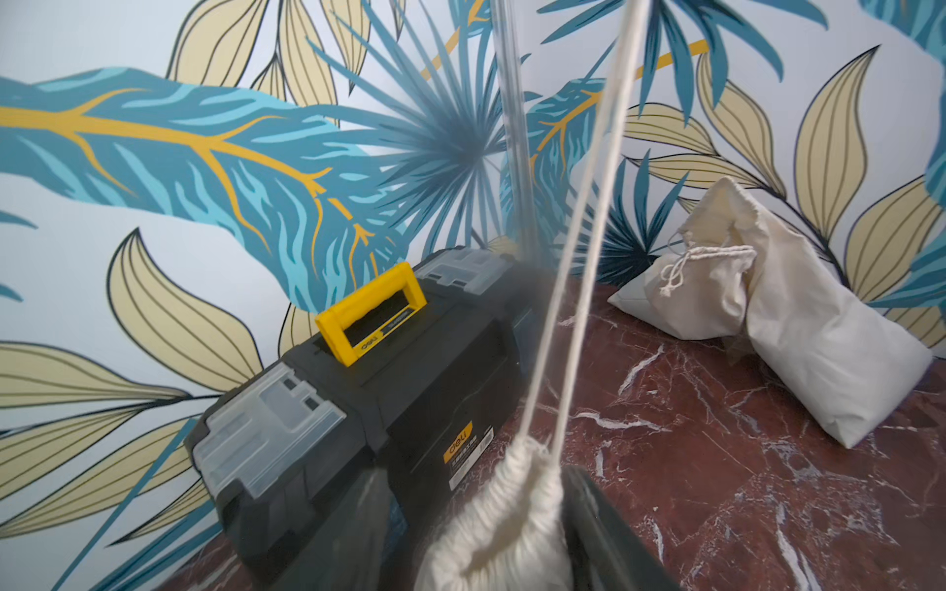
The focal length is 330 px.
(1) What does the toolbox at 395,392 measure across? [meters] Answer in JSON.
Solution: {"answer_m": 0.233}
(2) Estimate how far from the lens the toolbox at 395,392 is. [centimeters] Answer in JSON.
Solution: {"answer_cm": 30.8}
